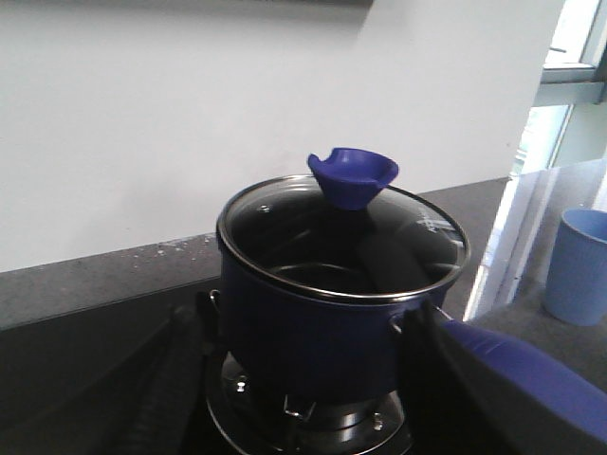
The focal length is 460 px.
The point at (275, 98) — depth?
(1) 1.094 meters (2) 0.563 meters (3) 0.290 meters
2
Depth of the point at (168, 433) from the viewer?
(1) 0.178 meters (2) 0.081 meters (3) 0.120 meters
2
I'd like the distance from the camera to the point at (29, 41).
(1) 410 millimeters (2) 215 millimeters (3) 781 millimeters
1
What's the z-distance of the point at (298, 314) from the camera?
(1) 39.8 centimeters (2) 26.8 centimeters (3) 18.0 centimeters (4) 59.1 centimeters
2
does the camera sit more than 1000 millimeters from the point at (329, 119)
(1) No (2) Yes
1
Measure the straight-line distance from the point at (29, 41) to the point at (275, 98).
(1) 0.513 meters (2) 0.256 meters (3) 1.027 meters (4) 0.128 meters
2
